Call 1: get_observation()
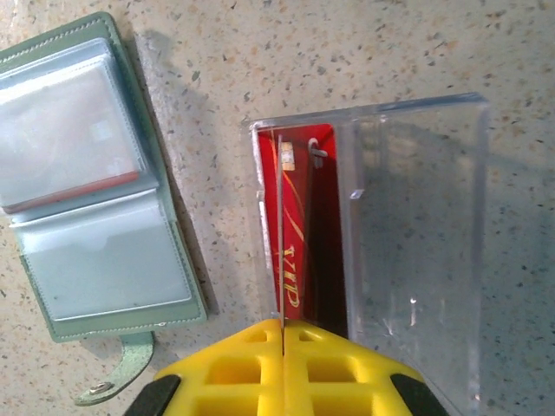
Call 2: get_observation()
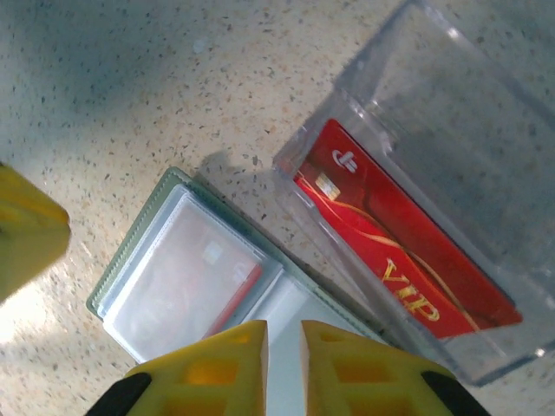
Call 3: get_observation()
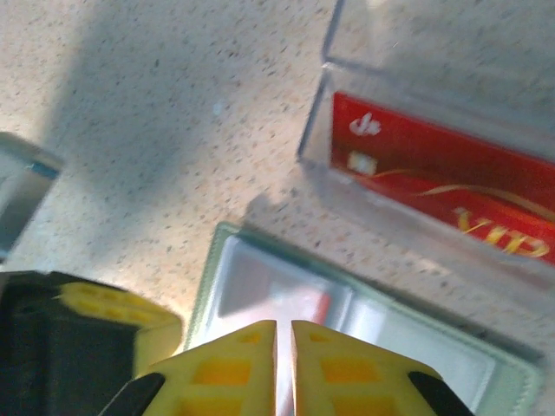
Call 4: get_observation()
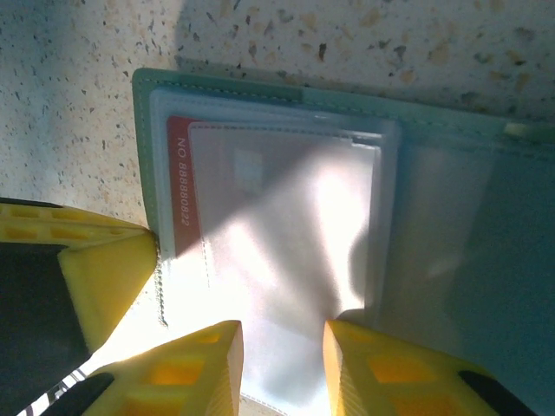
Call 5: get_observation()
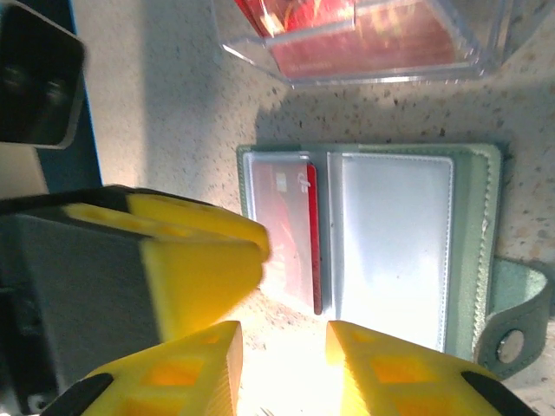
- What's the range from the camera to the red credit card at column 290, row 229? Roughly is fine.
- 0.19 m.
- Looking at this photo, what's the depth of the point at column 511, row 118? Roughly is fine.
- 0.11 m.
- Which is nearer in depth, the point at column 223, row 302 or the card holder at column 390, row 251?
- The point at column 223, row 302.
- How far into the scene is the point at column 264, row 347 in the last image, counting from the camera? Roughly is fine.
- 0.27 m.
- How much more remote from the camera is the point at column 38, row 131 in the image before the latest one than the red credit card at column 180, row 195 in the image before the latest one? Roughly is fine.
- 0.06 m.
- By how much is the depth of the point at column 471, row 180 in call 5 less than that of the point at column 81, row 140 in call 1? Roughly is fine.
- 0.04 m.
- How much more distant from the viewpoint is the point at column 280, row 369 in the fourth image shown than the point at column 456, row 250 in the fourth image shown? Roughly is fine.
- 0.04 m.
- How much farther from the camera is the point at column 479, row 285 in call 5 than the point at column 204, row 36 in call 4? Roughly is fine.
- 0.03 m.
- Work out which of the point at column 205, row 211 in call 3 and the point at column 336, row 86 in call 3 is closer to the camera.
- The point at column 336, row 86 in call 3.
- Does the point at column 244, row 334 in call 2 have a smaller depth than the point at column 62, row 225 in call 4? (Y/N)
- Y.
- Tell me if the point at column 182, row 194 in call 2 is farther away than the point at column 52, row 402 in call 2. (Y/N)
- N.
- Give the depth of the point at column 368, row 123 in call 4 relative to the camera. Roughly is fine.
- 0.07 m.
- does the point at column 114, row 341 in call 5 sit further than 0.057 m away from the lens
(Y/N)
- Y.
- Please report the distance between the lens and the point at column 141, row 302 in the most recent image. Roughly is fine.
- 0.09 m.
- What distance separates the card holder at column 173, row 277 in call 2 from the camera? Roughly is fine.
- 0.18 m.
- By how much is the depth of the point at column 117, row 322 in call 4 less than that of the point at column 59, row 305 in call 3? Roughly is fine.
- 0.04 m.
